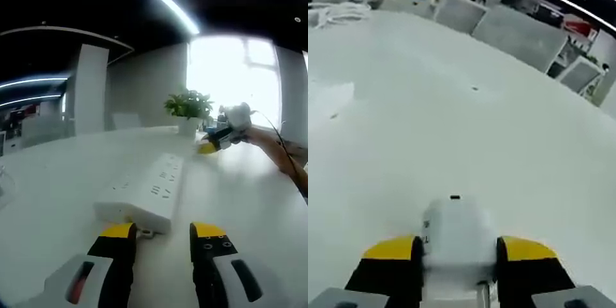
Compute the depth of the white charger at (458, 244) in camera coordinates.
Looking through the camera, the white charger at (458, 244) is about 104 mm away.
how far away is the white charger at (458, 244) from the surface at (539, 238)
The distance separating the surface at (539, 238) and the white charger at (458, 244) is roughly 114 mm.
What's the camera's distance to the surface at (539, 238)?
Looking through the camera, the surface at (539, 238) is about 187 mm away.
